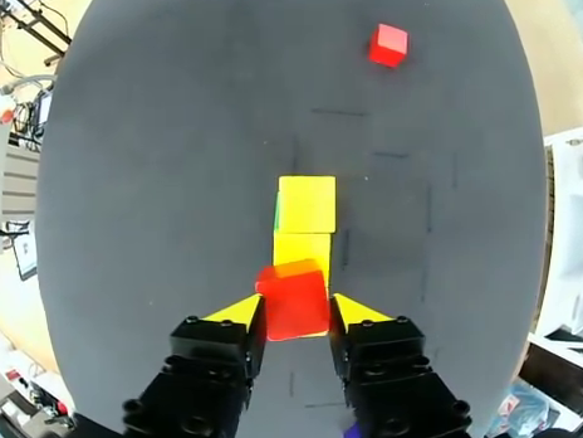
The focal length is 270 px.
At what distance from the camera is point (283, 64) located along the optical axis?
223 millimetres

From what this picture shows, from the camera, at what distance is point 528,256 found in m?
0.232

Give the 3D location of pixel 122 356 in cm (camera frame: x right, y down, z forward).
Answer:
(-19.9, 16.4, 23.4)

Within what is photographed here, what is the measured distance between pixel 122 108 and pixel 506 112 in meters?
0.444

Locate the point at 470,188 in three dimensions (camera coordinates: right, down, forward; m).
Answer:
(0.185, -0.029, 0.229)

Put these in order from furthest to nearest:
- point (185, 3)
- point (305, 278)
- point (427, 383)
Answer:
point (185, 3) > point (305, 278) > point (427, 383)

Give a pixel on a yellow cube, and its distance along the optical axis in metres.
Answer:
(302, 249), 0.142 metres

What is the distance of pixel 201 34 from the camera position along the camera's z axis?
220 mm

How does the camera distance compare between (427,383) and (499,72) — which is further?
(499,72)

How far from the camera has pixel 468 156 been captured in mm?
228

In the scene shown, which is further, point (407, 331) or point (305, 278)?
point (305, 278)

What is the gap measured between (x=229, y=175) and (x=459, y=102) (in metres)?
0.250

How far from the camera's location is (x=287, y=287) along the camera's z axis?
0.105 m

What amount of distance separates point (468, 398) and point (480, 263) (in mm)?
203

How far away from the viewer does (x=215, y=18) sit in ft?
0.718

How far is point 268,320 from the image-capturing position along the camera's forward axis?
10.7 centimetres

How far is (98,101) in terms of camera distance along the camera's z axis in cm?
22.2

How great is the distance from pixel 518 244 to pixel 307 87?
0.988 ft
